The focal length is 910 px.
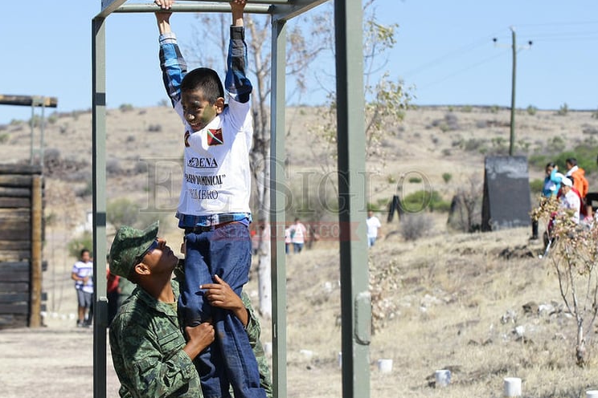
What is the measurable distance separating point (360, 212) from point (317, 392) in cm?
707

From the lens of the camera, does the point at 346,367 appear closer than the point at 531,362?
Yes

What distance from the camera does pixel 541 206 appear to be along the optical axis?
885cm

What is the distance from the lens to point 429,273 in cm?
1648

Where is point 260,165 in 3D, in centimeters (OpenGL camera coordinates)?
(-63, 55, -1496)

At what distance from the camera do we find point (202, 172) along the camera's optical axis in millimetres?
3978

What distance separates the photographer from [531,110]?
2843 inches

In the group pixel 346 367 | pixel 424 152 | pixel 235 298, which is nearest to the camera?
pixel 346 367

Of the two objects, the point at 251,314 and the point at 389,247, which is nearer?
the point at 251,314

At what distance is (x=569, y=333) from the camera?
33.6 ft

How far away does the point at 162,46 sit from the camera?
4252 millimetres

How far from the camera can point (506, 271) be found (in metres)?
14.6

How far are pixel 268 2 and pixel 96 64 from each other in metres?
0.92

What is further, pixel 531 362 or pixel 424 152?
pixel 424 152

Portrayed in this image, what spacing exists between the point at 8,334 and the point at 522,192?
1126 centimetres

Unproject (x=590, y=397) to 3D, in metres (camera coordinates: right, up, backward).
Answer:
(2.24, -1.53, -7.03)

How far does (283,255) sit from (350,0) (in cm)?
228

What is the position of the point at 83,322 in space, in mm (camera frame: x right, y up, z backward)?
(-4112, -2375, -17334)

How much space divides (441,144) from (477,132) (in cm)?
404

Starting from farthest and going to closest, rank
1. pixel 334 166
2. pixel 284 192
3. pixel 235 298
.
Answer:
pixel 334 166 > pixel 284 192 > pixel 235 298

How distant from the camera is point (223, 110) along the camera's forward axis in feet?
13.1

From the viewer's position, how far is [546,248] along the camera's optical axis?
13.3m

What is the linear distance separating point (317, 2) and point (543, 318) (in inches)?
305
